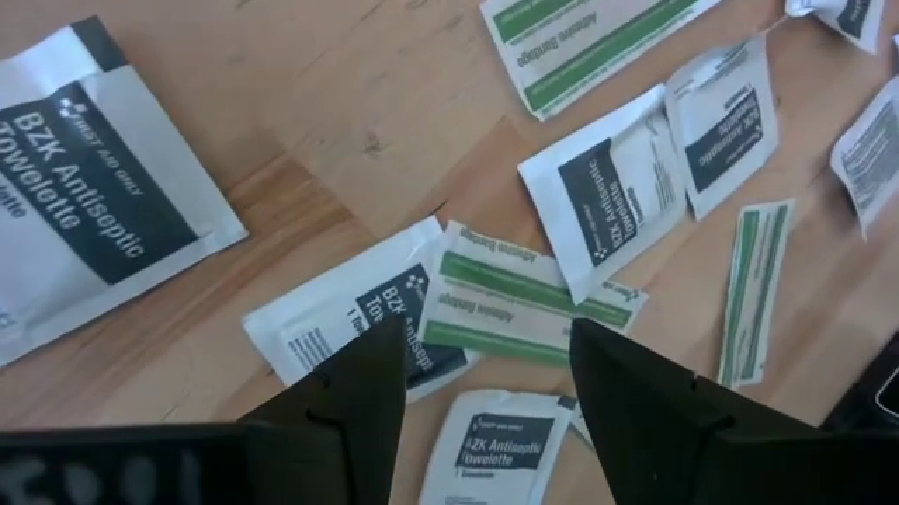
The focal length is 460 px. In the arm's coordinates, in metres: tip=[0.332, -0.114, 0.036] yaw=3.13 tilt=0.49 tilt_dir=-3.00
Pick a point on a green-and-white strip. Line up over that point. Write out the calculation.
Green-and-white strip: at (499, 300)
Spot straight below the gripper: (446, 300)
Gap right in the image ~ 0.018 m
Gap up in the image ~ -0.003 m
Image right, in the arm's axes = (cos(yaw), sin(yaw)) = (cos(3.13), sin(3.13)) = (-1.000, 0.012)
Image up, in the arm's axes = (-sin(yaw), cos(yaw)) = (-0.012, -1.000)
Move = gap right * image right + gap up * image up = 0.018 * (-1.000, 0.012) + (-0.003) * (-0.012, -1.000) = (-0.018, 0.003) m
Target = tip + move = (0.332, -0.114) + (-0.018, 0.003) = (0.314, -0.111) m
Distance to move = sqrt((-0.018)**2 + 0.003**2) = 0.018 m
Lined up already (within 0.02 m)? 0.018 < 0.02, so yes
